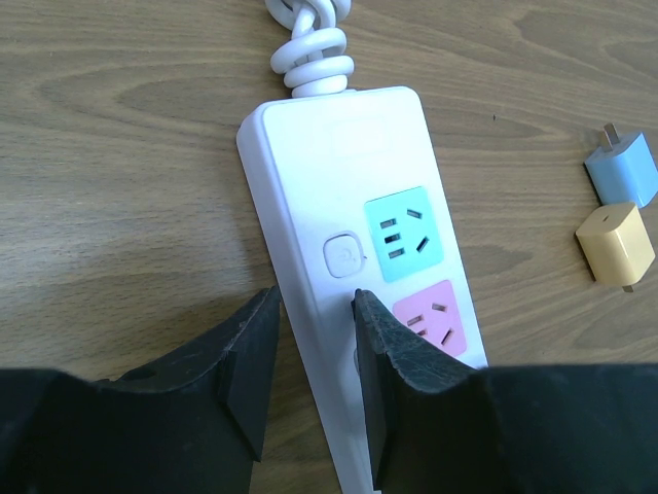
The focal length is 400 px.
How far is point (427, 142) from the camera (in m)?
0.17
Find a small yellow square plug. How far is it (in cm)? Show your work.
Location: (613, 237)
Edge pixels: (600, 207), (634, 283)
Size in the image = √((634 - 600)² + (283 - 207)²) = 83 px
True size ≈ 5.7 cm
Depth = focal length × true size / size in the image = 400 × 5.7 / 83 = 27.5 cm
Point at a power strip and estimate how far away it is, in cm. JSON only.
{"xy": [341, 170], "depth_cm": 15.3}
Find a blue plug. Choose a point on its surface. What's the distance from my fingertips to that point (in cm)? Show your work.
Where the fingertips would meet: at (316, 296), depth ≈ 14.9 cm
Blue plug: at (622, 170), depth ≈ 26.7 cm
Forward = object depth - fingertip depth = 26.7 - 14.9 = 11.8 cm
Right of the fingertips ≈ 20.1 cm
Down from the fingertips ≈ -7.2 cm
Total distance = √(forward² + right² + down²) = √(11.8² + 20.1² + (-7.2)²) = 24.4 cm
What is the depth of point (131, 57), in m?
0.15
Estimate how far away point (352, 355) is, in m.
0.15
